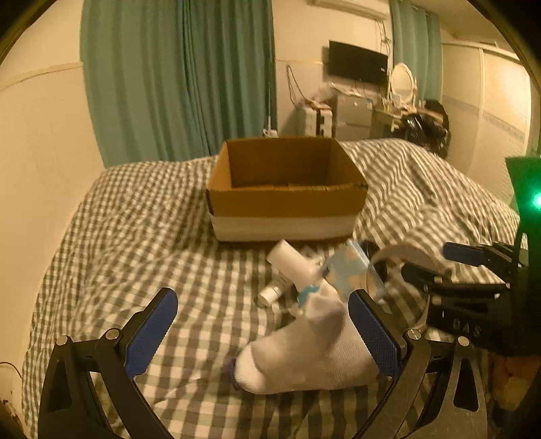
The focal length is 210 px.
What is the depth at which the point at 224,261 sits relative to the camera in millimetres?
300

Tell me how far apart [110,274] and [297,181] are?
0.401m

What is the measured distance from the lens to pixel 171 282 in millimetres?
230

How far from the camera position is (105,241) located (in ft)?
0.994

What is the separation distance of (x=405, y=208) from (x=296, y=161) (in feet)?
0.788

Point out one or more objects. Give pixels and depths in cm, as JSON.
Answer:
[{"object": "checked bed", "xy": [135, 236], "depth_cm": 31.5}, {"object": "blue-patterned packet", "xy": [348, 270], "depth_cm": 21.2}, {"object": "white tube", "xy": [290, 263], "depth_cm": 25.1}, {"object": "white sock", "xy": [304, 351], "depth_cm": 11.7}, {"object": "small bottle", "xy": [270, 295], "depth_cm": 25.0}, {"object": "TV", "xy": [358, 64], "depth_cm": 155.3}]

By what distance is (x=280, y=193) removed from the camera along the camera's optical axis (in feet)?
0.832

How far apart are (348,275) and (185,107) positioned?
229.9 centimetres

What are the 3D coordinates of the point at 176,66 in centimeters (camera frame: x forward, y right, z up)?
(143.8, -85.6, 164.4)

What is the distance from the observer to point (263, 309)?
246 mm

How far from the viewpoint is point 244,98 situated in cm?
195.7

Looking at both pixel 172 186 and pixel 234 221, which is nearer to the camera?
pixel 234 221

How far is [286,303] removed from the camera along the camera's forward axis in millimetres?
258

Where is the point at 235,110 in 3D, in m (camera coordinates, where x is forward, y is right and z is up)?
(2.057, -0.312, 1.371)

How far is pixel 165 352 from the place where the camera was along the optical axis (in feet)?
0.468

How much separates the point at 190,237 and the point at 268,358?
25.2 cm

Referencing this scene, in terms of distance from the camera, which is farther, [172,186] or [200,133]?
[200,133]

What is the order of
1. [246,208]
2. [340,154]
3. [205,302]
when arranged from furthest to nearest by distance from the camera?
[340,154]
[246,208]
[205,302]
